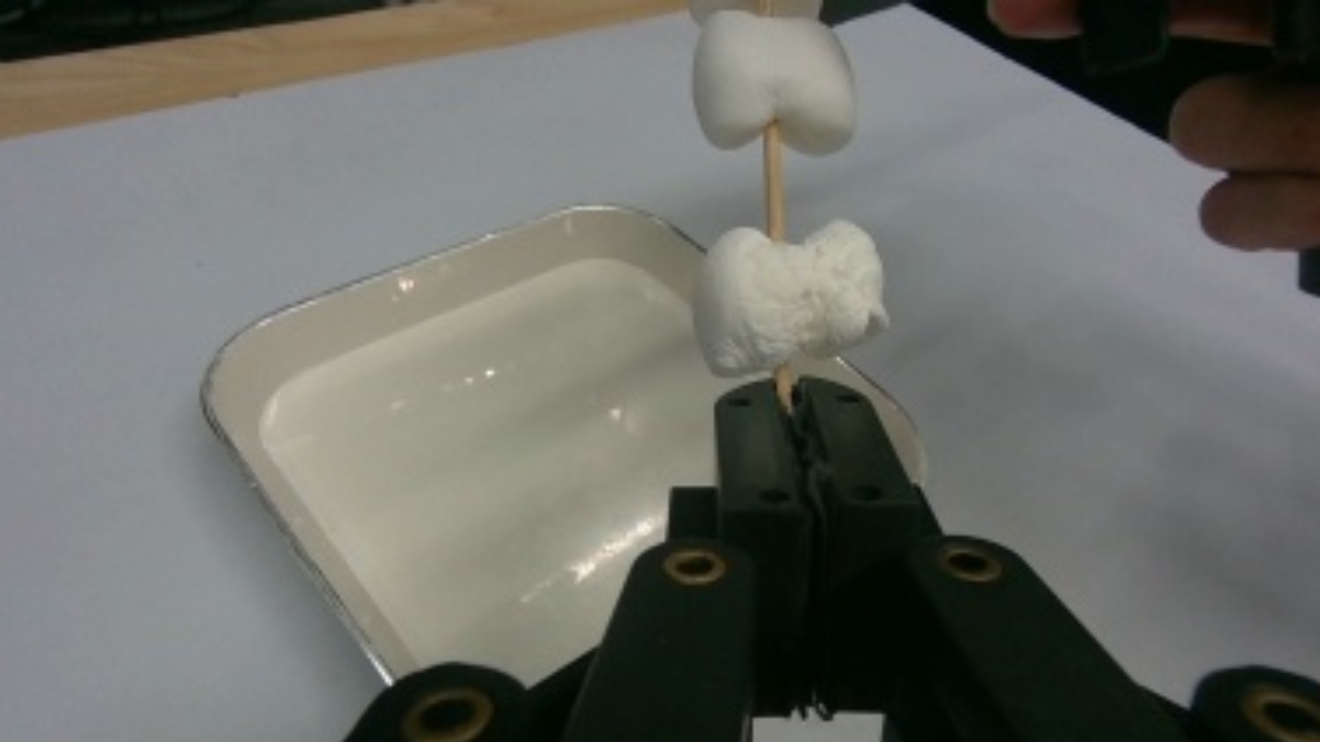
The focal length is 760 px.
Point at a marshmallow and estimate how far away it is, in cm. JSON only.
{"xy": [772, 75], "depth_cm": 9.9}
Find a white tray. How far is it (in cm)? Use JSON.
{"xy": [460, 411], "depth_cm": 21.4}
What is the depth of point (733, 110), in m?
0.100
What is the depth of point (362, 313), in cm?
21.9
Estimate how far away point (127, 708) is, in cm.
15.3
